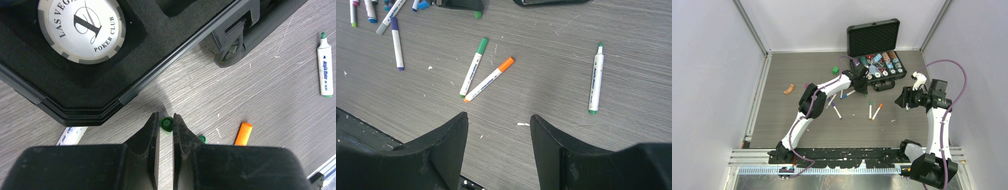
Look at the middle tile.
How far in the gripper's pointing direction does the capless green-tipped pen @ (595,79) lie beyond the fingertips, in cm? Return JSON.
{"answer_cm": 10.7}
From the wrist camera, does the capless green-tipped pen @ (595,79) show up left or right of the gripper? Return JSON.
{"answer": "right"}
